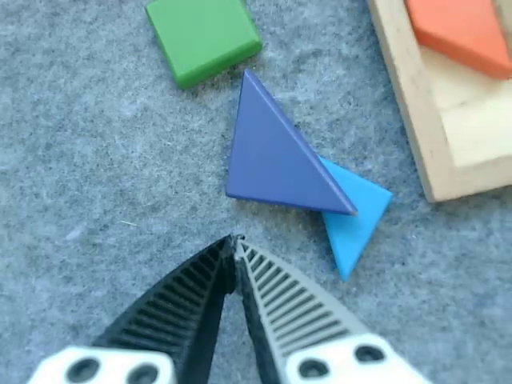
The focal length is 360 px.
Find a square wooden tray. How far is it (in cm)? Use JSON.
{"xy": [456, 110], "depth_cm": 12.5}
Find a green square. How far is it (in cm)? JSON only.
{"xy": [206, 36], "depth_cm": 13.5}
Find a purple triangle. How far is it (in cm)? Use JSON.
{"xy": [276, 168], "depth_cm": 12.1}
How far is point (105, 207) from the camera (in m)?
0.15
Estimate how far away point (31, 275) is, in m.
0.15
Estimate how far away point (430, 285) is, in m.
0.12
